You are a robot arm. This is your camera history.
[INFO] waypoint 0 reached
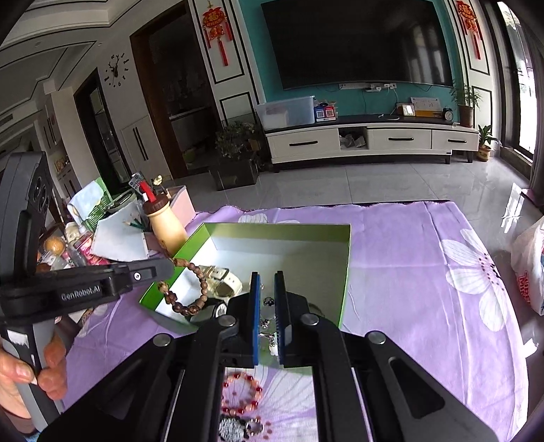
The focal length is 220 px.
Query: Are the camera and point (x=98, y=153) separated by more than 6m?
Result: no
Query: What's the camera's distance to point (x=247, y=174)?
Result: The z-distance from the camera to point (x=247, y=174) is 1.79m.
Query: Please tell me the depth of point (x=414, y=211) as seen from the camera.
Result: Point (x=414, y=211) has a depth from the camera of 0.41m.
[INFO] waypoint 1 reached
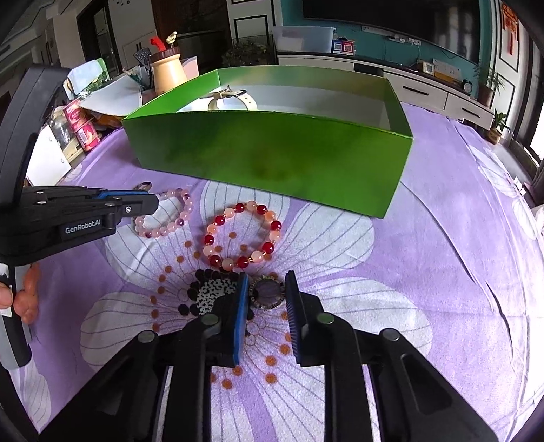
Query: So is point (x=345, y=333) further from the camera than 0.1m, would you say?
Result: no
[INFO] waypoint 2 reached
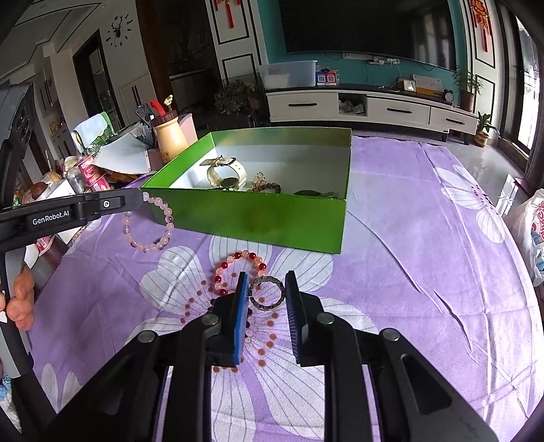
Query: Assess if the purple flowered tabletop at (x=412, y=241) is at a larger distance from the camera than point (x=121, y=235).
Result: no
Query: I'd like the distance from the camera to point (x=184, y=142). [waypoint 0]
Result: From where the picture was taken, point (x=184, y=142) is about 2.97m away.
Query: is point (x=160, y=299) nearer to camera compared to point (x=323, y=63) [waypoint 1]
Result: yes
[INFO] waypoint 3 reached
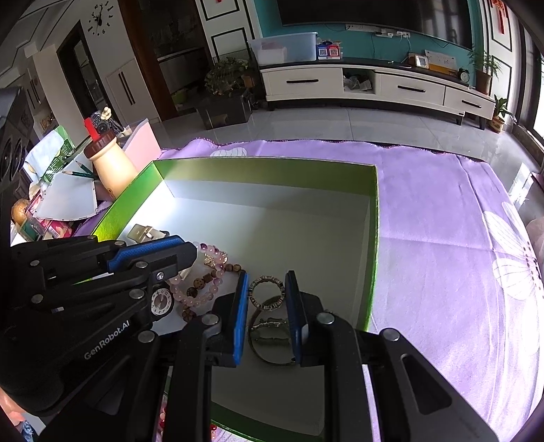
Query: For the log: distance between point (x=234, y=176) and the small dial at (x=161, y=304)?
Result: The real-world distance between point (x=234, y=176) and the small dial at (x=161, y=304) is approximately 0.16m.
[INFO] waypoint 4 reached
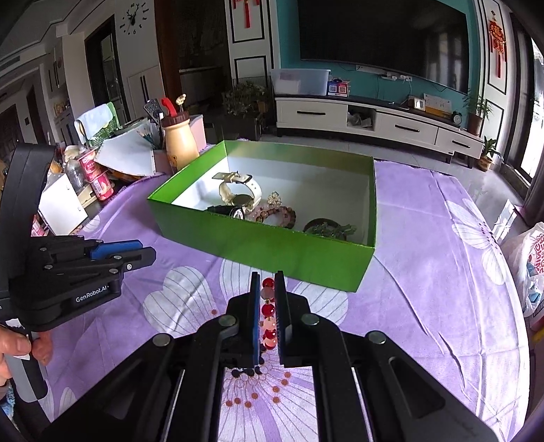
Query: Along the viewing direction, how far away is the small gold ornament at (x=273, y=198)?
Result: The range from the camera to the small gold ornament at (x=273, y=198) is 0.33m.
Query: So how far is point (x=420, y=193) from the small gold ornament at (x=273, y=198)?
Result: The estimated distance from the small gold ornament at (x=273, y=198) to point (x=420, y=193) is 0.30m.
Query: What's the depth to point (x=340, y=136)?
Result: The distance from the camera to point (x=340, y=136) is 1.72m.
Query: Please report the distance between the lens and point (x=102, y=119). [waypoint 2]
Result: Point (x=102, y=119) has a depth from the camera of 0.50m.
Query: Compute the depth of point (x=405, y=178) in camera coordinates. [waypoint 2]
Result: The z-distance from the camera to point (x=405, y=178) is 0.32m.
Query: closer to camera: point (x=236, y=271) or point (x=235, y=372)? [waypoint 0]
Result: Of point (x=235, y=372) and point (x=236, y=271), the one nearer the lens is point (x=235, y=372).
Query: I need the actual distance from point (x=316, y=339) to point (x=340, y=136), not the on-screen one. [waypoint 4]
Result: From point (x=316, y=339) to point (x=340, y=136) it is 1.92m.
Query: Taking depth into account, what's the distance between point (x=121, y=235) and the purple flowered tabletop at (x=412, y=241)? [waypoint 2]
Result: A string stretched from point (x=121, y=235) to the purple flowered tabletop at (x=412, y=241) would measure 0.45m.
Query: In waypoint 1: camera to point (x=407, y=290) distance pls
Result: The range from the camera to point (x=407, y=290) is 0.12m.
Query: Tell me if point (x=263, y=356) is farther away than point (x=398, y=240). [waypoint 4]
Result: no
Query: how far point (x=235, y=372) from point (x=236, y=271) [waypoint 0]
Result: Point (x=235, y=372) and point (x=236, y=271) sit about 0.19m from each other.
